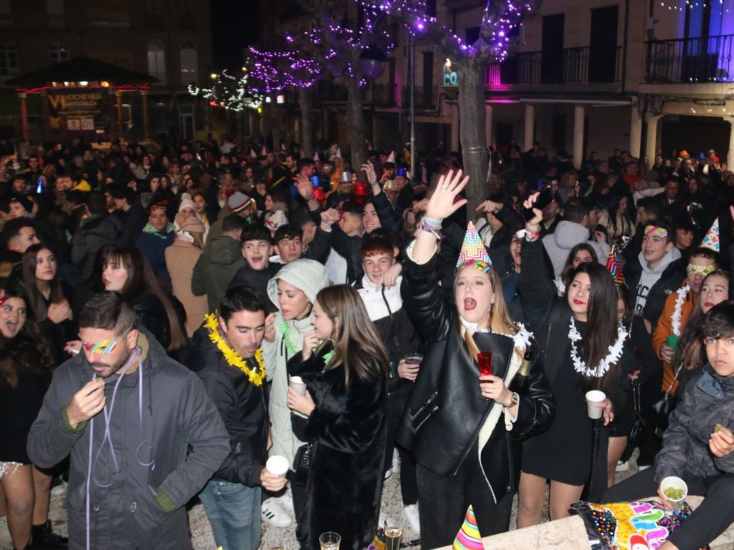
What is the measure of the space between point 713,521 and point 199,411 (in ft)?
7.41

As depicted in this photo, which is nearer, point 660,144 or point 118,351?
point 118,351

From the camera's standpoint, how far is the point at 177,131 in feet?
153

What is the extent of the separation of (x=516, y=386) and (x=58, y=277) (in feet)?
11.6

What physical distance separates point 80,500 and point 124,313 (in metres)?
0.84

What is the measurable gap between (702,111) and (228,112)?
34.8 m

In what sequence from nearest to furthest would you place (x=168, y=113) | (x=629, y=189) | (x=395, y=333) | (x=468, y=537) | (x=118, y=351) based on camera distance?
1. (x=468, y=537)
2. (x=118, y=351)
3. (x=395, y=333)
4. (x=629, y=189)
5. (x=168, y=113)

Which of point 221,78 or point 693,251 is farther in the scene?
point 221,78

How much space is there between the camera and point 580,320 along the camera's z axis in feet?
13.7

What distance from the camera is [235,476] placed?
11.0 ft

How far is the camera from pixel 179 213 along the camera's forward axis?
7780 millimetres

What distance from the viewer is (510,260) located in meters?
5.95

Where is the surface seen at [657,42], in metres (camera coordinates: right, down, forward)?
(7.65, -6.11, 18.33)

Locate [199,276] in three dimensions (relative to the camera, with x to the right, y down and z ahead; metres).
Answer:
(-1.53, 0.01, 6.34)

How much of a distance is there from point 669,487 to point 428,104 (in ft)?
92.7

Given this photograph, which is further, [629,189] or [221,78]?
[221,78]

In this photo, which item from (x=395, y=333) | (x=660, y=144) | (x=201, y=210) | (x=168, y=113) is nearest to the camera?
(x=395, y=333)

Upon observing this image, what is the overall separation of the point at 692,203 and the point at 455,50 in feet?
14.7

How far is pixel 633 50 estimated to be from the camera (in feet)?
63.1

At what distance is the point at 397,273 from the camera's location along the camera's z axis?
466 cm

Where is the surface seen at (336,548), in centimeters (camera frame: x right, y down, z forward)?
(-12, 105, 268)

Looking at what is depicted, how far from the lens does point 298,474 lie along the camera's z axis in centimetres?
371

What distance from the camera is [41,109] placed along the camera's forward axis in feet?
139
